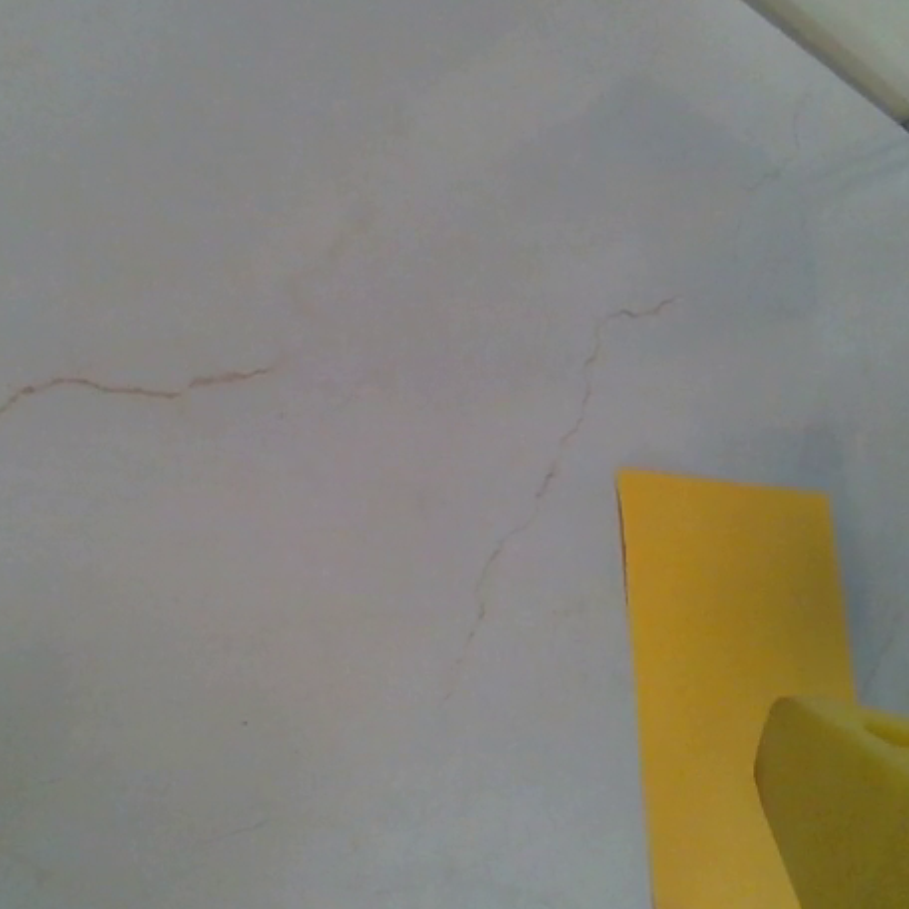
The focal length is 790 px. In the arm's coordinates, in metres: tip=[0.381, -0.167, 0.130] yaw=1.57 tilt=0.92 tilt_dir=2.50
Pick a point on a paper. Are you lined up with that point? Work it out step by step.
Paper: pixel (734, 589)
Going straight down, the gripper lands at: (64, 698)
Error right in the image ≈ 0.301 m
Error up in the image ≈ 0.035 m
Image right, in the arm's axes = (cos(yaw), sin(yaw)) = (cos(1.57), sin(1.57)) = (0.001, 1.000)
Image up, in the arm's axes = (-sin(yaw), cos(yaw)) = (-1.000, 0.001)
Move = error right × image right + error up × image up = 0.301 × (0.001, 1.000) + 0.035 × (-1.000, 0.001) = (-0.035, 0.301) m
Goal = tip + move = (0.381, -0.167) + (-0.035, 0.301) = (0.346, 0.134) m
Distance to move = √((-0.035)² + 0.301²) = 0.303 m
Lined up (within 0.02 m)? 0.303 ≥ 0.02, so no
